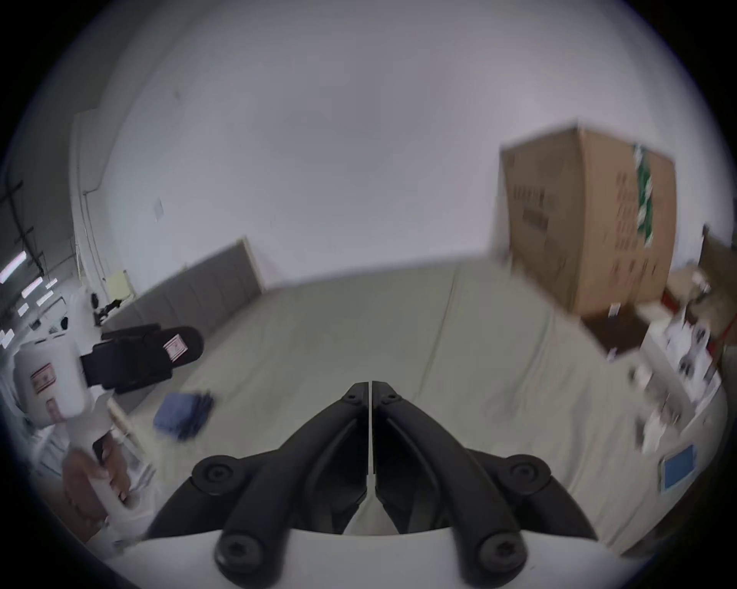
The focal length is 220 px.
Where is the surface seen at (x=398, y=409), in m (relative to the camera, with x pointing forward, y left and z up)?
(0.080, -0.012, -0.046)

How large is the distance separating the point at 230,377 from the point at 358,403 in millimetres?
718

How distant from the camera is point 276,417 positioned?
0.43 metres

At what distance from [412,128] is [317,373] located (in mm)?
1066

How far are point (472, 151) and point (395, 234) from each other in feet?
1.86

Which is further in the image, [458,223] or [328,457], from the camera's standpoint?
[458,223]

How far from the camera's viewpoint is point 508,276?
0.75m

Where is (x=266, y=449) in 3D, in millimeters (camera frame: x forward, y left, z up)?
(347, 213, -324)

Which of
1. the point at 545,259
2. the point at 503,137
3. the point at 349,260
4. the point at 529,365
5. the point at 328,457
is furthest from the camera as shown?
the point at 349,260

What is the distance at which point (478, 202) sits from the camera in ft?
2.94

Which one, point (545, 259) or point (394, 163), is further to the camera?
point (394, 163)

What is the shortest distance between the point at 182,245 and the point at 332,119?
1756 mm

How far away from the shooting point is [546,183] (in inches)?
18.45

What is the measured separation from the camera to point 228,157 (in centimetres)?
104.4

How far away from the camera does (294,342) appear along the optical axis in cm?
71.7

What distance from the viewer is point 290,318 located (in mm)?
898

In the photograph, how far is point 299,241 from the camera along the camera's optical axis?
3.995 ft

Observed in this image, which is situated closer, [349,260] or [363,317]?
[363,317]

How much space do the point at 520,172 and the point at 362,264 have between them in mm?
903

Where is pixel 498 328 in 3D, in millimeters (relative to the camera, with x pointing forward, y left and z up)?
(522, -353, -92)

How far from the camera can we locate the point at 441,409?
1.207ft

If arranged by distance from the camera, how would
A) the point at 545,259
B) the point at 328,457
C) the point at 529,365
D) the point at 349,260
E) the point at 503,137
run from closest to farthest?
the point at 328,457 → the point at 529,365 → the point at 545,259 → the point at 503,137 → the point at 349,260

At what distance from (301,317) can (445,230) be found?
786mm
